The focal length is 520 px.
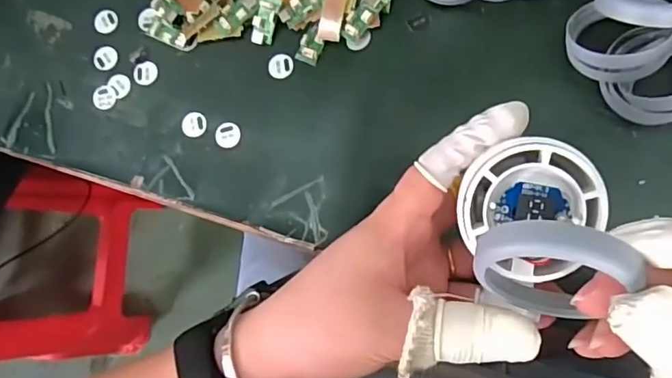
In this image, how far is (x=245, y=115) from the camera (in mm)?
358

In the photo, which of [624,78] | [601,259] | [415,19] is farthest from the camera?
[415,19]

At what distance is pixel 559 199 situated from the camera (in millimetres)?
201

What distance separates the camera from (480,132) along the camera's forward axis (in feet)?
0.745

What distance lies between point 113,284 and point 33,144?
28.02 inches

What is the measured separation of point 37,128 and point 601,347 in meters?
0.377

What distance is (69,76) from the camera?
387 mm

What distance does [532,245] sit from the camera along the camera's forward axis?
171 millimetres

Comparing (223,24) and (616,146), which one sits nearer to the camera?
(616,146)

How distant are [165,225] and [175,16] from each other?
2.693 ft

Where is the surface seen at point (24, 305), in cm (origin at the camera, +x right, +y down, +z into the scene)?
(-71.7, 27.1, 127.8)

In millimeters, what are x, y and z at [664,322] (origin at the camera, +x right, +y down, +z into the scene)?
(103, 42, 155)

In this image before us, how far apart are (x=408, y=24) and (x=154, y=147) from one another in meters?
0.187

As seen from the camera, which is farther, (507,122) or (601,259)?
(507,122)

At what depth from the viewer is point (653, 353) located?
16.1cm

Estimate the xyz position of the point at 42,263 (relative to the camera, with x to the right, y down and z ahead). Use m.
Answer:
(-0.637, 0.164, 1.206)

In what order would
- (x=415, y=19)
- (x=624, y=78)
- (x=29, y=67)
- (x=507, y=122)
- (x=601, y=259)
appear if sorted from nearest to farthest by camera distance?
(x=601, y=259) < (x=507, y=122) < (x=624, y=78) < (x=415, y=19) < (x=29, y=67)

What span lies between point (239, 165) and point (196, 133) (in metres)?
0.038

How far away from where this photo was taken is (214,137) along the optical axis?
1.174 ft

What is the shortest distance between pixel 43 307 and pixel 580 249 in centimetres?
139.3

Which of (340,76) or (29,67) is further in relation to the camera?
(29,67)

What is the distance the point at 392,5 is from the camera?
13.28 inches

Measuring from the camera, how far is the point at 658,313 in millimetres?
155
